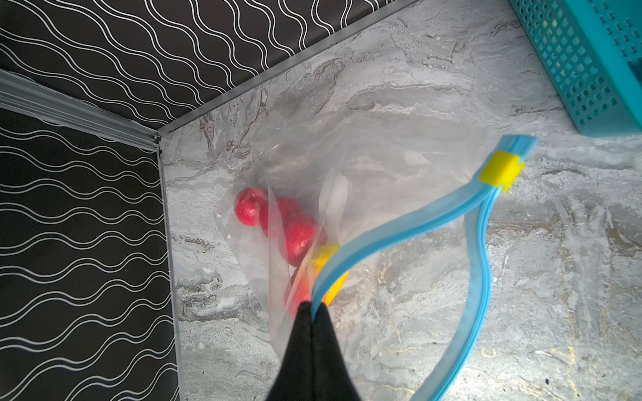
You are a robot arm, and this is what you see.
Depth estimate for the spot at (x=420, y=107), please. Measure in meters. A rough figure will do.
0.32 m.
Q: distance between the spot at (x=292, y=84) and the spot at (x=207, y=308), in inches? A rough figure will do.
16 in.
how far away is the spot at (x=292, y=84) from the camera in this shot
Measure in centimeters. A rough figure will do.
40 cm.
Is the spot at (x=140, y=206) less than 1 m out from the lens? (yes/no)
Yes.
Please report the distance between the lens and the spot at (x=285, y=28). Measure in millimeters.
387 mm.
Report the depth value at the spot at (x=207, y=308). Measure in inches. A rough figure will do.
15 in.
